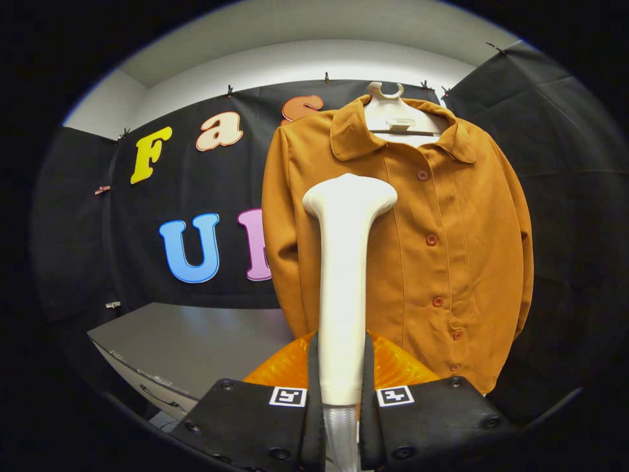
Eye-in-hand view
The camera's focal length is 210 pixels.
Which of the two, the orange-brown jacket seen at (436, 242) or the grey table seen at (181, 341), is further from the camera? the grey table
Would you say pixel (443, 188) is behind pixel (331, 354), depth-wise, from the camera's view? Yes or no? yes
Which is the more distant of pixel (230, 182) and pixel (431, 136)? pixel (230, 182)
